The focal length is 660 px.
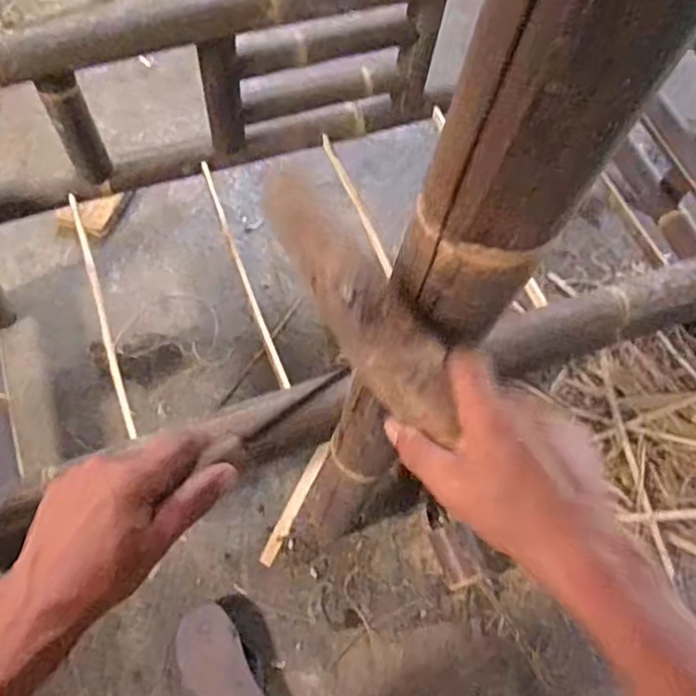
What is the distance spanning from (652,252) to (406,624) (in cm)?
76.3

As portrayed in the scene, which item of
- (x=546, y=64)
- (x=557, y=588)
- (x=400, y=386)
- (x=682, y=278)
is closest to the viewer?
(x=546, y=64)

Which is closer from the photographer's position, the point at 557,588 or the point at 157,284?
the point at 557,588

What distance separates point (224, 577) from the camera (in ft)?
3.861

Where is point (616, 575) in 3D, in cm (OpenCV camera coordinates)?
(13.7, 11.7, 34.7)

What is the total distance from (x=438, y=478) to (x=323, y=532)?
84.2cm

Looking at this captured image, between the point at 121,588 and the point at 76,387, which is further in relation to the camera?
the point at 76,387

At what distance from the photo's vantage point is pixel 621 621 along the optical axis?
0.341 meters

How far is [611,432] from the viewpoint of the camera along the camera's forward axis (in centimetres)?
127.8

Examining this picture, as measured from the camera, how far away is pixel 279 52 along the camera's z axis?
100.9 centimetres

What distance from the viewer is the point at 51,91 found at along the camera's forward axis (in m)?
0.895

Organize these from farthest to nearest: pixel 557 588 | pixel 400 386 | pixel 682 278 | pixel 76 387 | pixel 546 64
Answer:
pixel 76 387, pixel 682 278, pixel 400 386, pixel 557 588, pixel 546 64

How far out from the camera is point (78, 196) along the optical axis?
43.49 inches

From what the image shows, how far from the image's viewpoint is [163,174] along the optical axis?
44.99 inches

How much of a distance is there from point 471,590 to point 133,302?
2.830 ft

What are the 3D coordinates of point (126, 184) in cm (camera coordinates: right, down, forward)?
(-39.0, -28.9, 113.3)

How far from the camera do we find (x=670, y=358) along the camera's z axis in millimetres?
1342

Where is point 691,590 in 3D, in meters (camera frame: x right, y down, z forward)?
(0.608, 0.428, 1.201)

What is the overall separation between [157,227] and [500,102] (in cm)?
127.2

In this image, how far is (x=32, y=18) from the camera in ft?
5.378

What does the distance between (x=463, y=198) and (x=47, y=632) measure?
32.4 cm

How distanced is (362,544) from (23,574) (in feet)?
2.883

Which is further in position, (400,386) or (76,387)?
(76,387)
